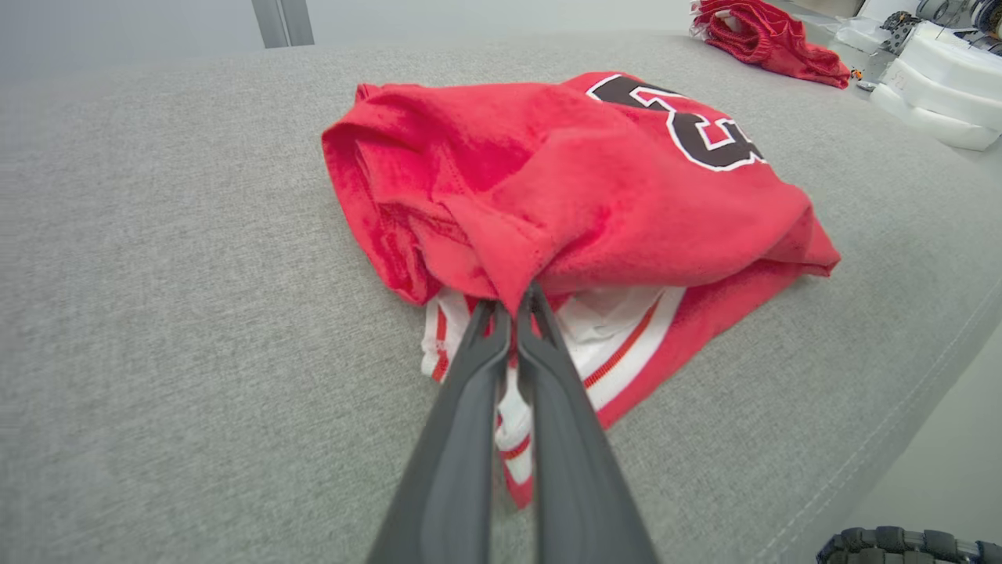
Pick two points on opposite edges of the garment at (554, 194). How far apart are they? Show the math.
Actual span ≈ 14.2 cm
Endpoints: (479, 85), (675, 370)
Apparent span = √((675 - 479)² + (370 - 85)²) = 346 px
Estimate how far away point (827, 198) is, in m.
0.255
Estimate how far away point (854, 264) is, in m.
0.219
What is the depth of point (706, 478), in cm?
13.4
